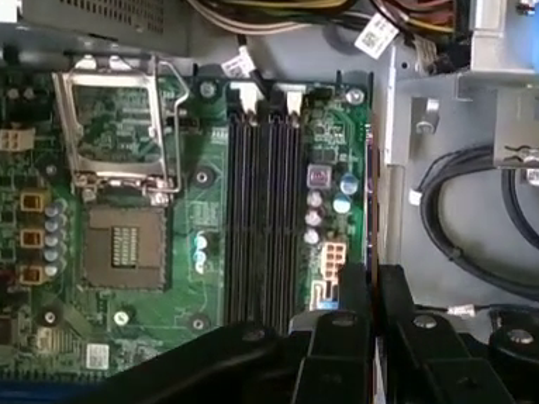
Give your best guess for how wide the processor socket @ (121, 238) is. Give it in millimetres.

around 40 millimetres

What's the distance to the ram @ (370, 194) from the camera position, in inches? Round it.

around 11 inches

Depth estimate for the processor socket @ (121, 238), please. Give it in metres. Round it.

around 0.28 metres

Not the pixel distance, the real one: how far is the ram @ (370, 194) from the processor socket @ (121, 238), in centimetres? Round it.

around 13 centimetres

